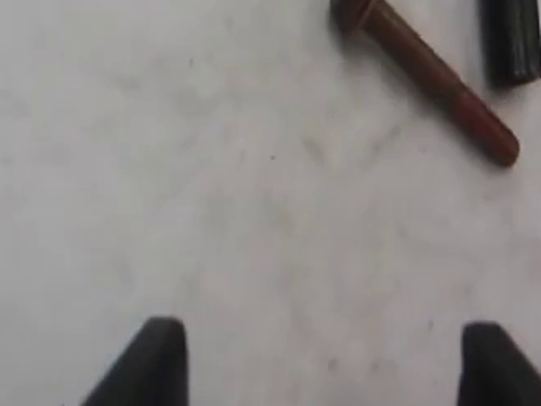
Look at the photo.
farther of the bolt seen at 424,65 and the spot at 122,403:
The bolt seen at 424,65
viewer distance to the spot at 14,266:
19.8 centimeters
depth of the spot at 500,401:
10.2 centimeters
